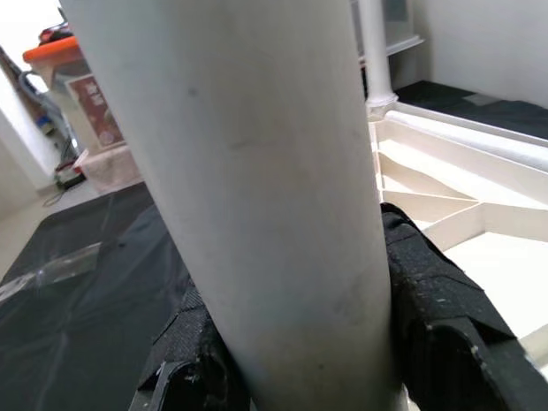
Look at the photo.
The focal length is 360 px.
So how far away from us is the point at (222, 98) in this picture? About 0.048 m.
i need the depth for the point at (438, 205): About 0.330 m.
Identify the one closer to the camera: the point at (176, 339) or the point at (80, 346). The point at (176, 339).
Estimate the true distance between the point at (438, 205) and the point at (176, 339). About 0.317 m.
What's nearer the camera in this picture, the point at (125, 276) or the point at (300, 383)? The point at (300, 383).
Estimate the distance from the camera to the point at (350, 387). About 0.064 m.
